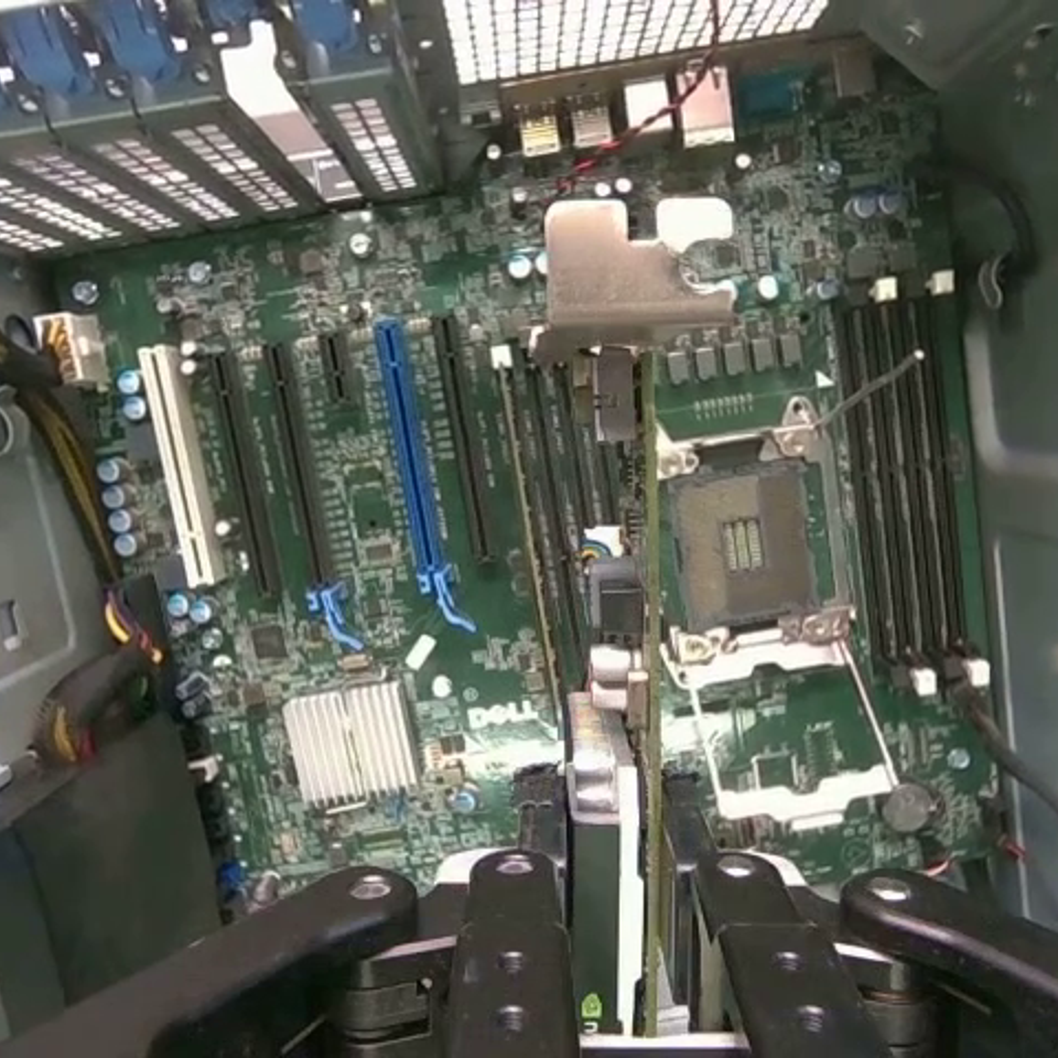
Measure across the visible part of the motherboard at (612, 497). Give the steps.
Real size ≈ 31.5 cm
Endpoints: (120, 552), (966, 458)
Apparent size = √((966 − 120)² + (552 − 458)²) = 851 px
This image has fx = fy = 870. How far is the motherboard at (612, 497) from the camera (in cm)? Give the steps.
Distance = focal length × real size ÷ apparent size = 870 × 31.5 ÷ 851 = 32.2 cm
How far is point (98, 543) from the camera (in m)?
0.312
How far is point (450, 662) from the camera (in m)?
0.329
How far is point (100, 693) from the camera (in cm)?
26.3
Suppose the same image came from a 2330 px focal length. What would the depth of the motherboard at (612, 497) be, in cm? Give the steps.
Distance = focal length × real size ÷ apparent size = 2330 × 31.5 ÷ 851 = 86.2 cm
